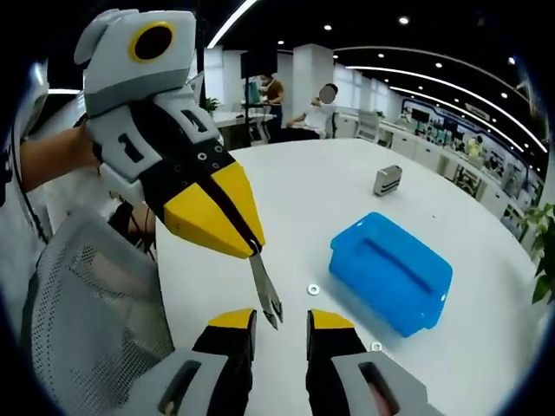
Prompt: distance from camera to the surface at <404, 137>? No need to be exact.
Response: 203 centimeters

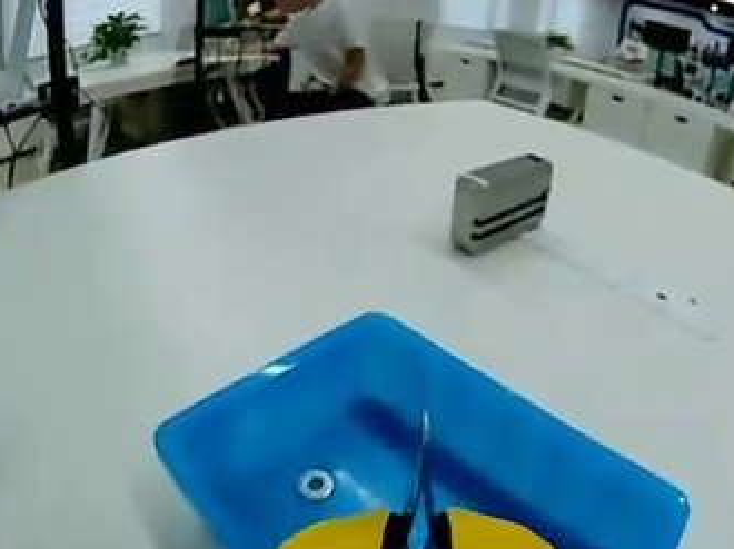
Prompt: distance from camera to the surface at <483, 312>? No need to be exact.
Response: 32 centimeters

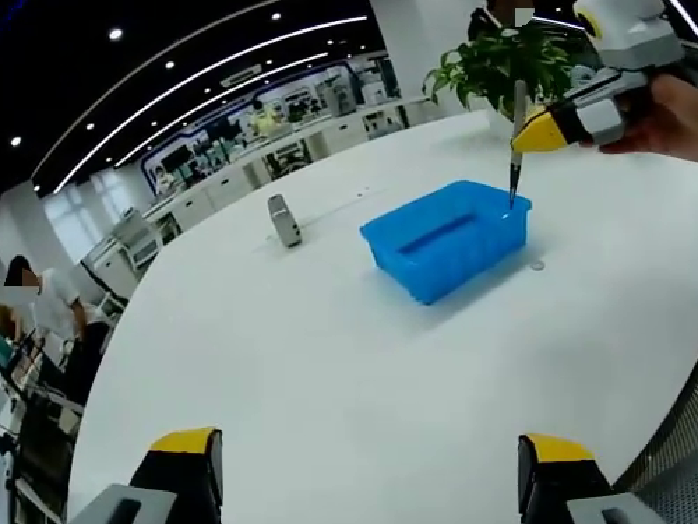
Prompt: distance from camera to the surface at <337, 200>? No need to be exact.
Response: 61 centimeters

